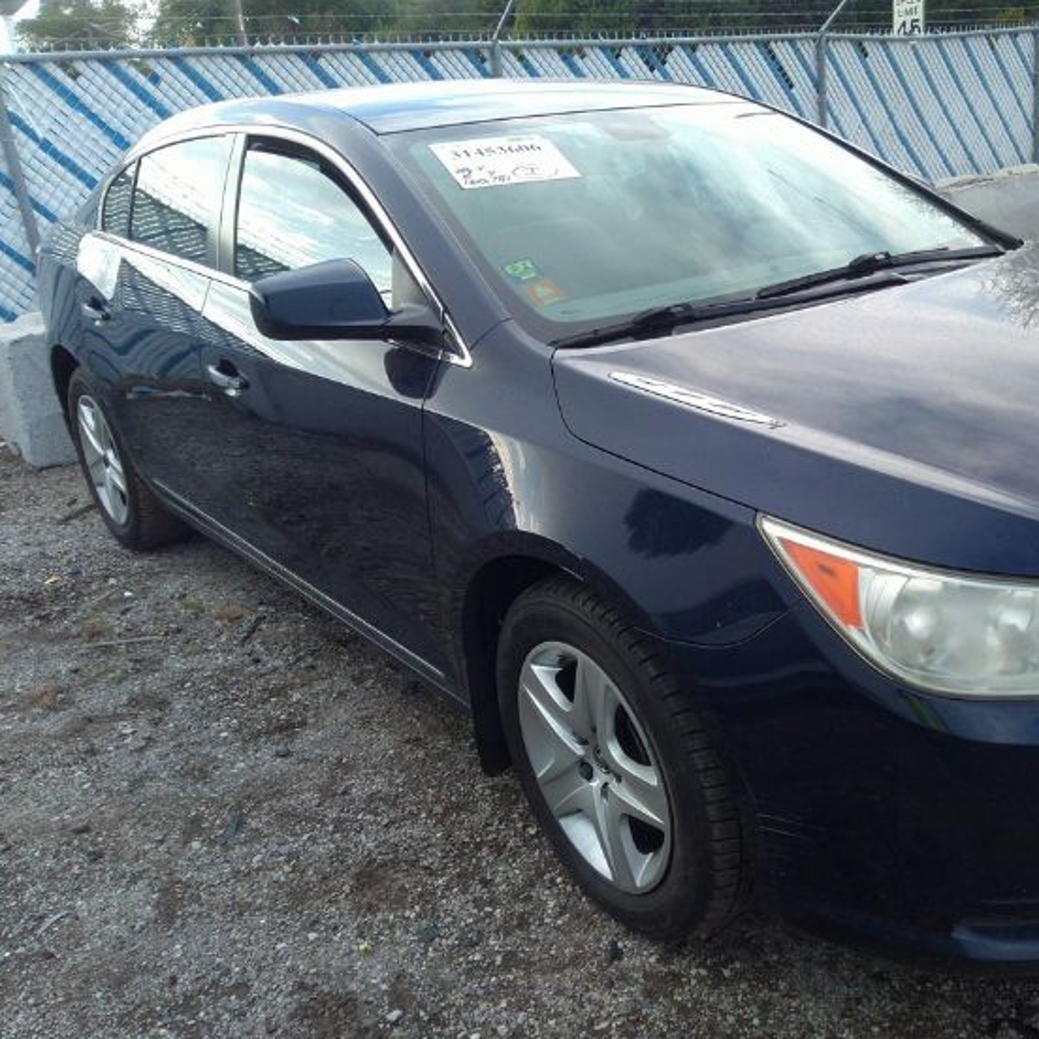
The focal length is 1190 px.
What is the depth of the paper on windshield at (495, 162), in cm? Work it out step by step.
Edges: (430, 147), (578, 177)
Actual size ≈ 36.9 cm
Apparent size = √((578 - 430)² + (177 - 147)²) = 151 px
Distance = focal length · actual size / apparent size = 1190 · 36.9 / 151 = 290.8 cm
